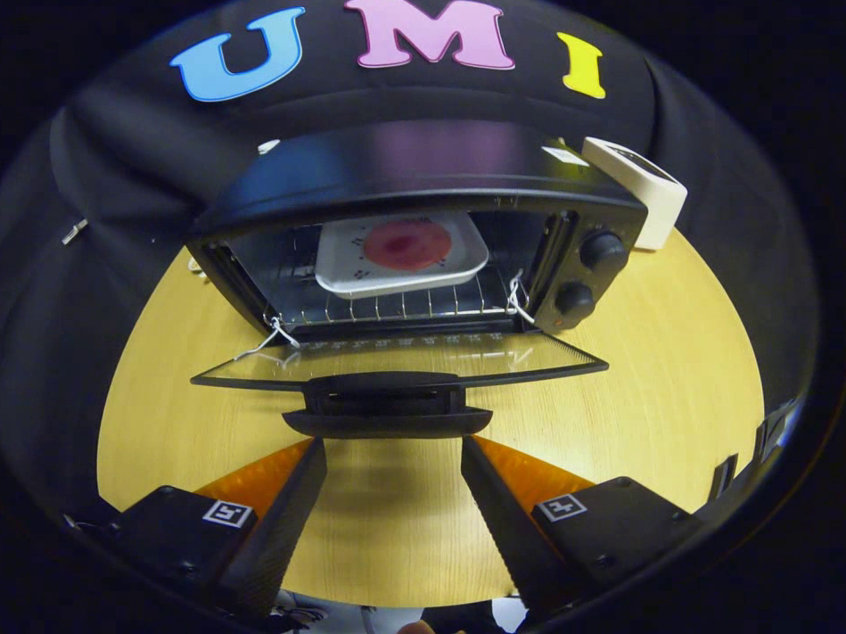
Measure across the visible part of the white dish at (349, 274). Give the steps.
Physical span ≈ 16.1 cm
Edge pixels: (316, 263), (484, 243)
Span in the image = √((484 - 316)² + (263 - 243)²) = 169 px
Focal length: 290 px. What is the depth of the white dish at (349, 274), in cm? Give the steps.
Depth = focal length × physical span / span in the image = 290 × 16.1 / 169 = 27.6 cm
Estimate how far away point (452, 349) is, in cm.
26.8
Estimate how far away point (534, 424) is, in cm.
23.4
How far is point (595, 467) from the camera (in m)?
0.194
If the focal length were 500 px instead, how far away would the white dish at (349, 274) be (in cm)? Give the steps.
Depth = focal length × physical span / span in the image = 500 × 16.1 / 169 = 47.6 cm
